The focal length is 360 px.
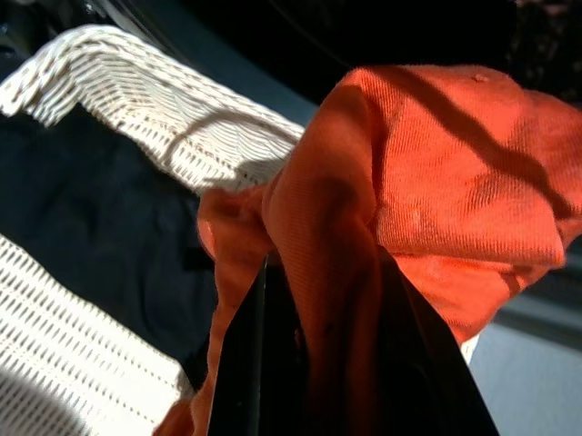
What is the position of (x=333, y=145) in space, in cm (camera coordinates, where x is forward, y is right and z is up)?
(9.5, 1.2, 1.9)

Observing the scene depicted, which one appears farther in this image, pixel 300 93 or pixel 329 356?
pixel 300 93

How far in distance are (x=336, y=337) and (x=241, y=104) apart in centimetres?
18.5

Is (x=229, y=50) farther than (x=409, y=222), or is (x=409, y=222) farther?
(x=229, y=50)

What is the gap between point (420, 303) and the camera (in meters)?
0.083

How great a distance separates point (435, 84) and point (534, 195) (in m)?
0.045

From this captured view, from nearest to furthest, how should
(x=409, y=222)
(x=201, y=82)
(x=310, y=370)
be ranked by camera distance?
1. (x=310, y=370)
2. (x=409, y=222)
3. (x=201, y=82)

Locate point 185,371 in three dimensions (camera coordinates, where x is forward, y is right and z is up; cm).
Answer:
(24.0, -7.1, -10.5)

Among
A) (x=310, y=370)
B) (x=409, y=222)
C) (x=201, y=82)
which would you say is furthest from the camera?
(x=201, y=82)

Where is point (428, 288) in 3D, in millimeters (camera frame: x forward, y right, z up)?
(118, 46, -24)

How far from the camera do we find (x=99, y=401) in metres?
0.229

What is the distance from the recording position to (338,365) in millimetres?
77

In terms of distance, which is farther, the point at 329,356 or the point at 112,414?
the point at 112,414

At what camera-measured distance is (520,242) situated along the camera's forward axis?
0.350 ft

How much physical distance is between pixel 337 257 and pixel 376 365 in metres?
0.025

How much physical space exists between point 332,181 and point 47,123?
222mm

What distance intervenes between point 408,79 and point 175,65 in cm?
16.1

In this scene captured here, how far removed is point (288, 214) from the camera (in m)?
0.092

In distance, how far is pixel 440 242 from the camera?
108mm

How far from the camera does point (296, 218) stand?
0.297ft

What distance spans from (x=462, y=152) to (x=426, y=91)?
22 mm

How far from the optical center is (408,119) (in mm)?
109

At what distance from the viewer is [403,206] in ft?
0.358
